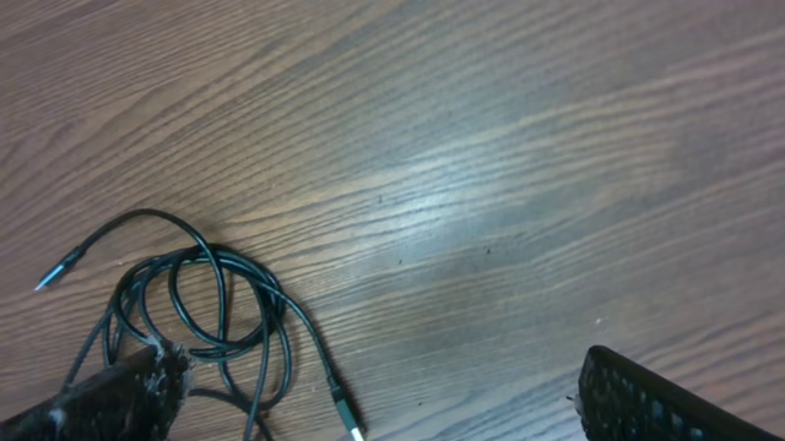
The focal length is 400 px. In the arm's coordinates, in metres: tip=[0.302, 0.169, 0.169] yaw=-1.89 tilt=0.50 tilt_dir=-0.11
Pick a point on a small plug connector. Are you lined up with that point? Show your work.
Small plug connector: pixel (55, 273)
Going straight down, the gripper lands at: (419, 286)
Error right in the picture ≈ -0.277 m
Error up in the picture ≈ 0.004 m
Picture right, in the arm's axes = (cos(yaw), sin(yaw)) = (cos(-1.89), sin(-1.89)) = (-0.314, -0.949)
Picture up, in the arm's axes = (-sin(yaw), cos(yaw)) = (0.949, -0.314)
Move = error right · picture right + error up · picture up = -0.277 · (-0.314, -0.949) + 0.004 · (0.949, -0.314) = (0.091, 0.262) m
Goal = tip + move = (0.302, 0.169) + (0.091, 0.262) = (0.393, 0.431) m
Length of the move = √(0.091² + 0.262²) = 0.277 m
Lined up (within 0.02 m)? 0.277 ≥ 0.02, so no
